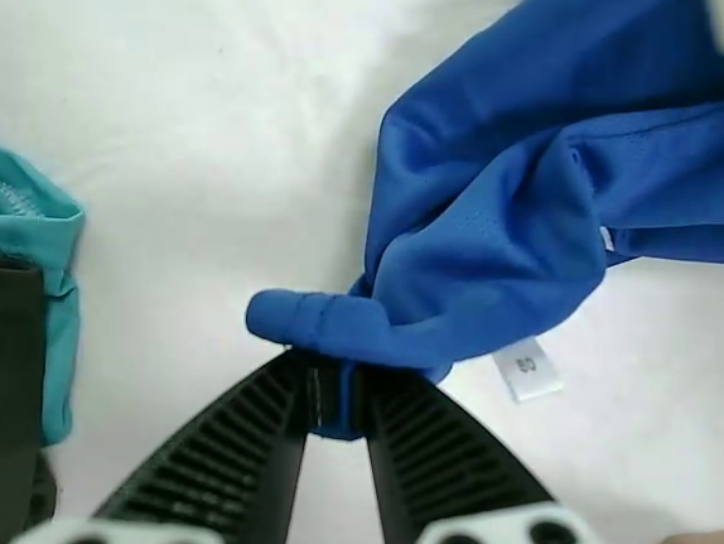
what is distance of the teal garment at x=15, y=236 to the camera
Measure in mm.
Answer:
197
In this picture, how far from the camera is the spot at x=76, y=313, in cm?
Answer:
21.7
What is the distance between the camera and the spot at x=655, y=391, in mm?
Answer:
200
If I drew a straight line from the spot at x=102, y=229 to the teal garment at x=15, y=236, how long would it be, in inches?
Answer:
1.1
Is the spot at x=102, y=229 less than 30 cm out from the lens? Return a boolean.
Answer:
true
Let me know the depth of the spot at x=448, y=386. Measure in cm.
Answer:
21.0
